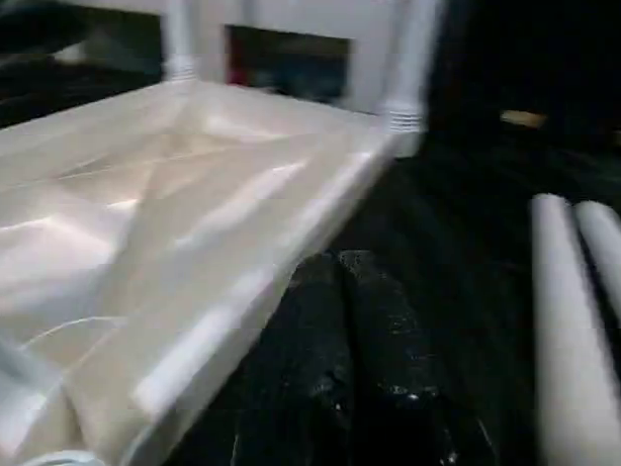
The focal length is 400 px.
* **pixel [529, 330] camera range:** 294 mm.
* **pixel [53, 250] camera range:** 340 mm.
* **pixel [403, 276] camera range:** 336 mm.
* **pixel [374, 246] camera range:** 371 mm.
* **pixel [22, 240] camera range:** 335 mm.
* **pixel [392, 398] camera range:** 70 mm.
